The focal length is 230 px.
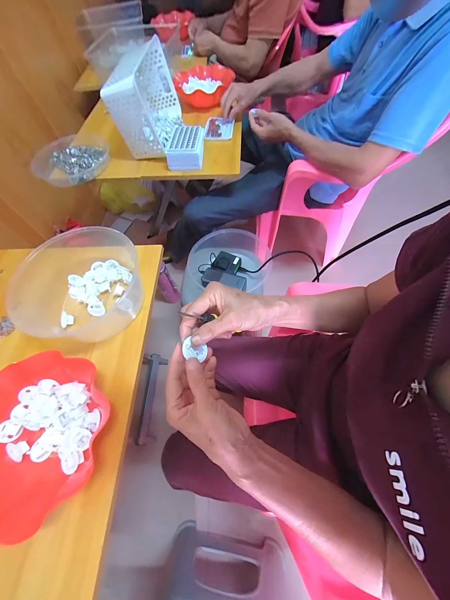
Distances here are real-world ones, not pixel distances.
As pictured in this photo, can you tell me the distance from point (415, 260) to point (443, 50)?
0.567 metres

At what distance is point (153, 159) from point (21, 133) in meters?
0.613

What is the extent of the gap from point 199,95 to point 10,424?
3.475 feet

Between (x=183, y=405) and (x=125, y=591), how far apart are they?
815 millimetres

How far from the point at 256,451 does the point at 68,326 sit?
42.5 cm

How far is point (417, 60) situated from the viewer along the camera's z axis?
0.498 metres

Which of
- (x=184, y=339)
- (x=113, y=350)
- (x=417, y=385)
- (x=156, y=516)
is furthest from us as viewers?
(x=156, y=516)

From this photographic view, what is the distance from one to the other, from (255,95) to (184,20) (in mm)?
968

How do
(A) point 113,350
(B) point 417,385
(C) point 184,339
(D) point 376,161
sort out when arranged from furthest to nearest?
(D) point 376,161
(A) point 113,350
(C) point 184,339
(B) point 417,385

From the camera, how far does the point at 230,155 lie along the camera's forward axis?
950 millimetres

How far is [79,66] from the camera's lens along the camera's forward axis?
1.098 m

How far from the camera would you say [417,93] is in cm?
50.3

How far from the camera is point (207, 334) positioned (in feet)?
0.878

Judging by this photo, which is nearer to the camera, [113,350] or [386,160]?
[113,350]

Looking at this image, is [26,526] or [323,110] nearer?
[26,526]

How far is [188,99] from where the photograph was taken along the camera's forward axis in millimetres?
832

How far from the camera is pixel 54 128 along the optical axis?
0.978 metres

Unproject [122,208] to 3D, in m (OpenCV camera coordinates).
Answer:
(-0.581, -0.517, 1.299)

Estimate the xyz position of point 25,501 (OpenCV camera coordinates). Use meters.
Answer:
(-0.275, 0.279, 0.317)

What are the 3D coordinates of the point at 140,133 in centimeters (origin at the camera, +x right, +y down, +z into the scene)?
(-23.8, -47.3, 65.0)

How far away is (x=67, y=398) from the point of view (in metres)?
0.376

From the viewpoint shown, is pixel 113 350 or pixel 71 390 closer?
pixel 71 390

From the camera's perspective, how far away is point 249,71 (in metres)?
1.027
